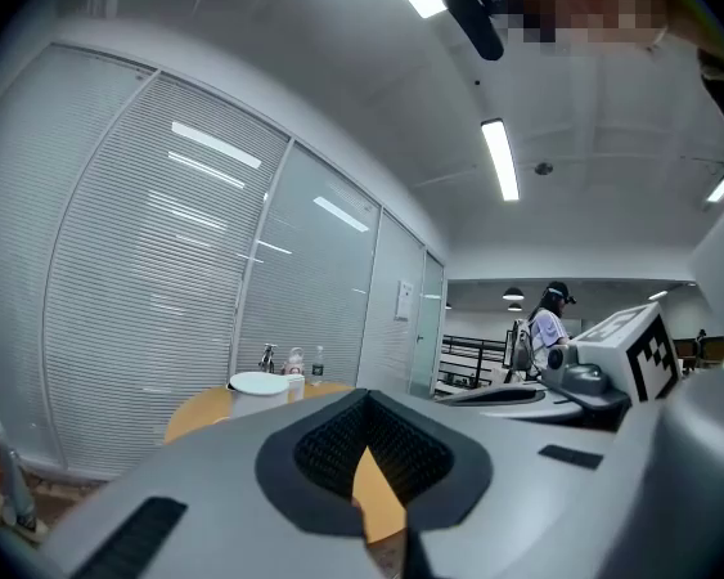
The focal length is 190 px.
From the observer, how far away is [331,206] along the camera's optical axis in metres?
1.48

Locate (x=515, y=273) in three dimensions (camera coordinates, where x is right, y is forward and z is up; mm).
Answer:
(2529, 2703, 290)

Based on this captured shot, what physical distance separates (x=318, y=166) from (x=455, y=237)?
3.07 meters

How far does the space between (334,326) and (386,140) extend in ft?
7.50

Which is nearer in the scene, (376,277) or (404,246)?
(376,277)

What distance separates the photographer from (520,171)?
2.08 metres

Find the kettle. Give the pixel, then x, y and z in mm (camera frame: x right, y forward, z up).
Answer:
(259, 389), at (-217, 351, -207)

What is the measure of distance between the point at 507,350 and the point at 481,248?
1.94m

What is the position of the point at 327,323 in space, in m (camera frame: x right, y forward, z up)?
(-0.263, 1.433, -0.257)

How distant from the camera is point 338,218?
1.54 m

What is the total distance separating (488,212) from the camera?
319.8cm

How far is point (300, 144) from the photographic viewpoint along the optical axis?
1233 millimetres

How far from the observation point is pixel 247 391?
0.33m

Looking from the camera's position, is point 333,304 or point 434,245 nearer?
point 333,304

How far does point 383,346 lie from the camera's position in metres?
1.94

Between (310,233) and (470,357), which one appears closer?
(310,233)

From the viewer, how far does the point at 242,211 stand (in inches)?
39.09

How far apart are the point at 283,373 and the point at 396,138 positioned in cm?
291.0
